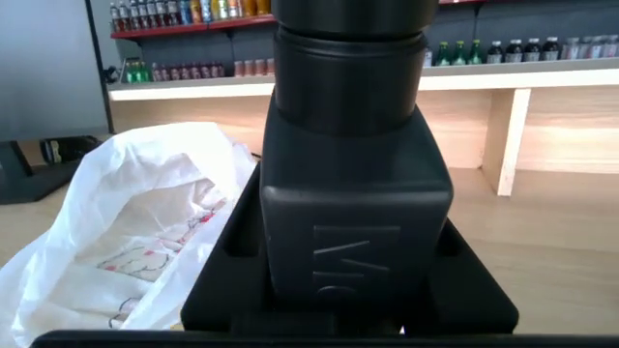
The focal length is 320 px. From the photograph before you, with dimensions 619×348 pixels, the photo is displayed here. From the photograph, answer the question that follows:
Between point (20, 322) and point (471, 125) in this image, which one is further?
point (471, 125)

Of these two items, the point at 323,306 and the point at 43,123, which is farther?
the point at 43,123

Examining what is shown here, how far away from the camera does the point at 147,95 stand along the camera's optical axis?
608 millimetres

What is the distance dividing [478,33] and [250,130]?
1.541m

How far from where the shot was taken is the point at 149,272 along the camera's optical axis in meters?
0.386

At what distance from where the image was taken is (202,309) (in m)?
0.067

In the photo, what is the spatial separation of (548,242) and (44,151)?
98.3 cm

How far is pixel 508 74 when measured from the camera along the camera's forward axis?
40.9cm

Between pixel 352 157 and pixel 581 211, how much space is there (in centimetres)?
49.9

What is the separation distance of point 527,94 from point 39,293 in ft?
1.967

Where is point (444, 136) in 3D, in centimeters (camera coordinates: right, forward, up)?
(24.1, 55.5, 7.0)

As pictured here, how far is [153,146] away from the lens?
0.490 m

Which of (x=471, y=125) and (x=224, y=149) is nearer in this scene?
(x=224, y=149)

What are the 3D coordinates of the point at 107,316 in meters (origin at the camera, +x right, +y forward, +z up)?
(-0.197, 0.317, -0.139)

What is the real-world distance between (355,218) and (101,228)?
1.566 feet

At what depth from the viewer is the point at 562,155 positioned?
0.495m

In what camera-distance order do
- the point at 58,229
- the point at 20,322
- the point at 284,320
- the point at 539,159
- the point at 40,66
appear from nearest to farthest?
the point at 284,320, the point at 20,322, the point at 58,229, the point at 539,159, the point at 40,66

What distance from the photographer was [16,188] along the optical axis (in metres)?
0.668

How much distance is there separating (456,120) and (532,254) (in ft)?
0.849

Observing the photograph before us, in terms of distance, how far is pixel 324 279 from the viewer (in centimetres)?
6.9

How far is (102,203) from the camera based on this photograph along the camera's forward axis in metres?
0.448

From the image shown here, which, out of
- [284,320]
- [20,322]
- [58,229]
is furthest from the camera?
[58,229]

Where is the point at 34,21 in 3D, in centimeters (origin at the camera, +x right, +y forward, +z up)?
(-51.4, 60.2, 29.5)
